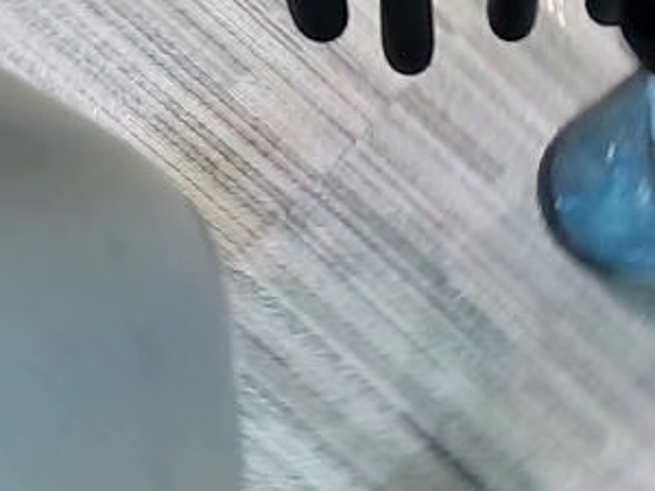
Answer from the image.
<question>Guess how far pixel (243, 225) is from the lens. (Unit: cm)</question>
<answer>57.9 cm</answer>
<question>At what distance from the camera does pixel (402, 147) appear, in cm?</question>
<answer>59.6 cm</answer>
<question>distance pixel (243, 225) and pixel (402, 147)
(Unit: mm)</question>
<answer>153 mm</answer>
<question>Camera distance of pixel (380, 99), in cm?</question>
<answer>59.8 cm</answer>
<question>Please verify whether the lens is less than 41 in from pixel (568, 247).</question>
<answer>yes</answer>
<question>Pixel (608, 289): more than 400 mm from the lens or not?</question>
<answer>yes</answer>
